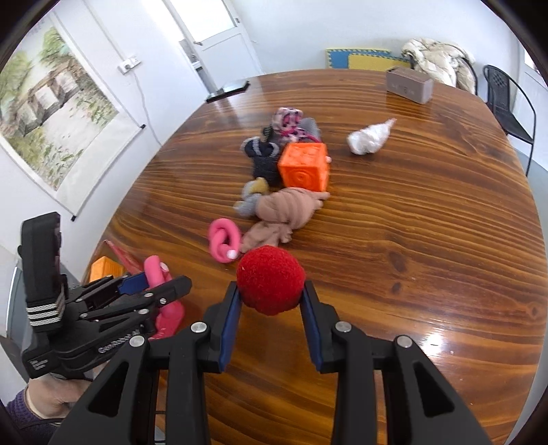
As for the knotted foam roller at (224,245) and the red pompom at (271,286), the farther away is the knotted foam roller.
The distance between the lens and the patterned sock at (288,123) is 25 cm.
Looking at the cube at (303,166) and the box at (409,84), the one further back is the box.
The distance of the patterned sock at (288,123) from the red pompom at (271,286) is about 23 cm.
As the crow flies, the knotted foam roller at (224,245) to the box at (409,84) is 47 cm.
